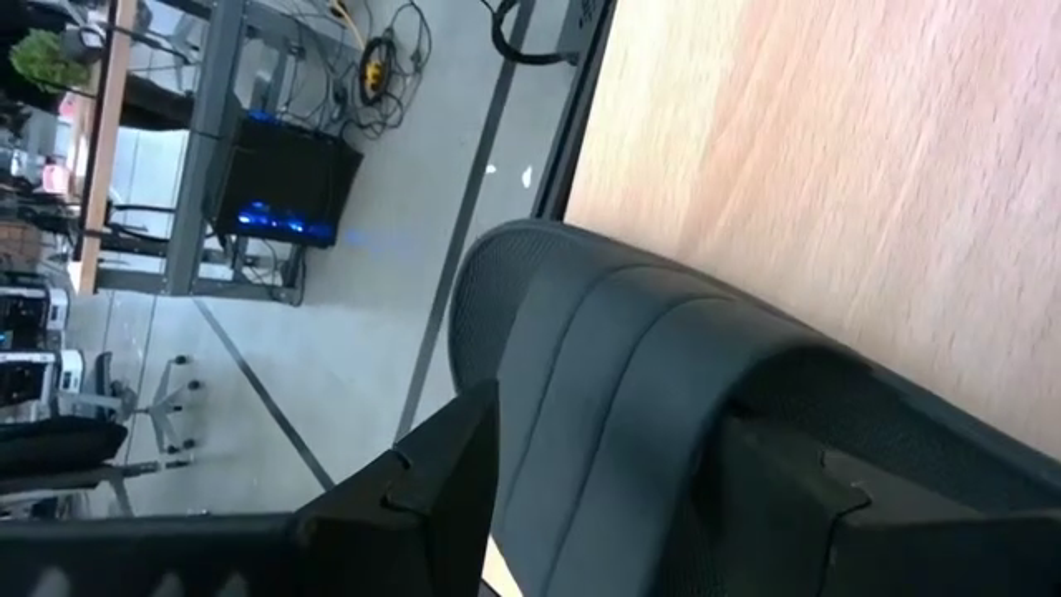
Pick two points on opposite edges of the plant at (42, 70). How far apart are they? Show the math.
Real size ≈ 15.5 cm
Endpoints: (31, 81), (62, 53)
Size in pixels = √((62 - 31)² + (81 - 53)²) = 42 px
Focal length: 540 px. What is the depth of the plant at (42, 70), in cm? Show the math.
Distance = focal length · real size / size in pixels = 540 · 15.5 / 42 = 199.3 cm
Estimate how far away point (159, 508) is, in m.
3.63
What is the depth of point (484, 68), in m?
1.75
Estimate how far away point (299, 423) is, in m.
2.47
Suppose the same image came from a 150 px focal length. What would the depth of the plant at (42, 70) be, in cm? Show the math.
Distance = focal length · real size / size in pixels = 150 · 15.5 / 42 = 55.4 cm
